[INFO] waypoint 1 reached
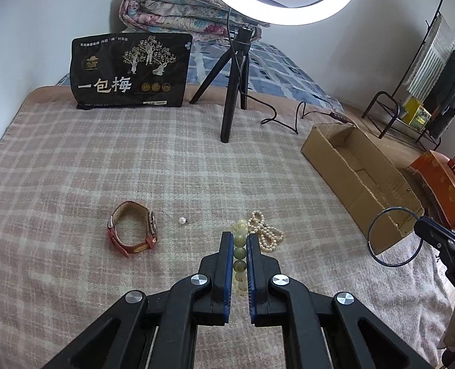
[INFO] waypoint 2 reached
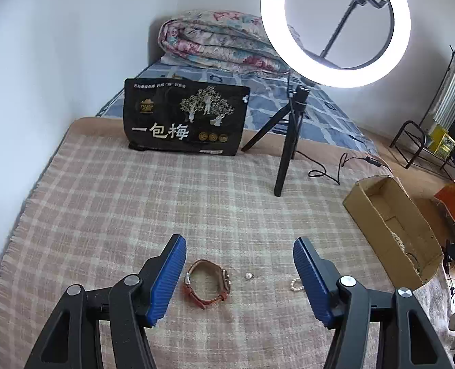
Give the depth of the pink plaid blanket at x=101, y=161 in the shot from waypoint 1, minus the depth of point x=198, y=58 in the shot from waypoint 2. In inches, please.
-24.4
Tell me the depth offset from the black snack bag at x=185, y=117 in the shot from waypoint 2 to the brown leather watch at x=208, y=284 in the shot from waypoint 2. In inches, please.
-4.9
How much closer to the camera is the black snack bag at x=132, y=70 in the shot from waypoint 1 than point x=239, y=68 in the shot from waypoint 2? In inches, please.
24.7
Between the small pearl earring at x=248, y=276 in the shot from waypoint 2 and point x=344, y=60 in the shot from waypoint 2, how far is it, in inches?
14.4
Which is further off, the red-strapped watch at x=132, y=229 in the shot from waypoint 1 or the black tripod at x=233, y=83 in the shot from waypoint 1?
black tripod
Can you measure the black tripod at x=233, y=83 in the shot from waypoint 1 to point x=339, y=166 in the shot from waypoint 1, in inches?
8.7
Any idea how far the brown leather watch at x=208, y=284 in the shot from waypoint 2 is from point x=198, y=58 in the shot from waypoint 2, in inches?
38.6
